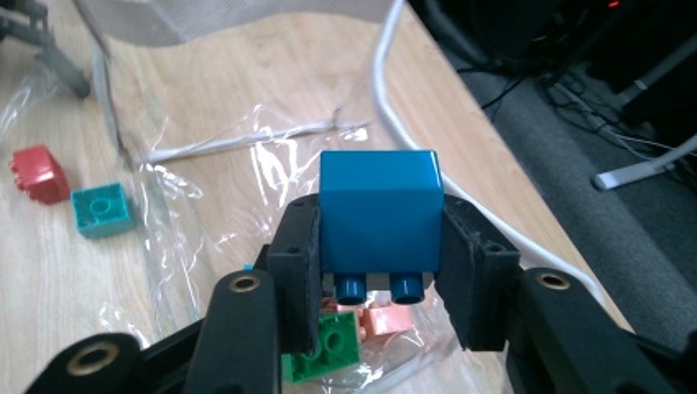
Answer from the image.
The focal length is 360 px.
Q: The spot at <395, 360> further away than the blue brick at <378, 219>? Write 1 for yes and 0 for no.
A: 1
